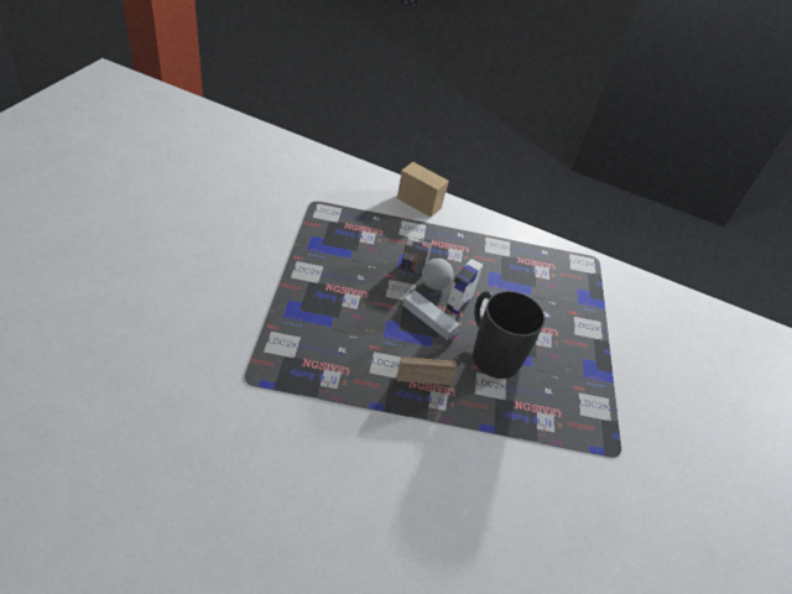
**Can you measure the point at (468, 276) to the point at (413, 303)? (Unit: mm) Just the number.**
94

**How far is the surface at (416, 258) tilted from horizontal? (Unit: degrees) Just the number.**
90

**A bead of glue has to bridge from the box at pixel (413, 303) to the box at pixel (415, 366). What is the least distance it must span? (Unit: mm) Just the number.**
72

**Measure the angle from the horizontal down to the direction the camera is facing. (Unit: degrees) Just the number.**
46

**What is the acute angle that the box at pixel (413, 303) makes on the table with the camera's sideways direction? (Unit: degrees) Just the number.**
43

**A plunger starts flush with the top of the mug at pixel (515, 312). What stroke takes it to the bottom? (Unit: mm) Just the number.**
103

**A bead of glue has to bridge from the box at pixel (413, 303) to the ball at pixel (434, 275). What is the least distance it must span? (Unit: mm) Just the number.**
24

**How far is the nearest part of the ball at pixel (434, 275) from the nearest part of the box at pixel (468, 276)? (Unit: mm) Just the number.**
16

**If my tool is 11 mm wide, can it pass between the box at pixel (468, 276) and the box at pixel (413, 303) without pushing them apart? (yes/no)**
Yes

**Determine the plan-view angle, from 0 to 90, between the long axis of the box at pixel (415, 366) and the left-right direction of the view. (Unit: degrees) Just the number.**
0

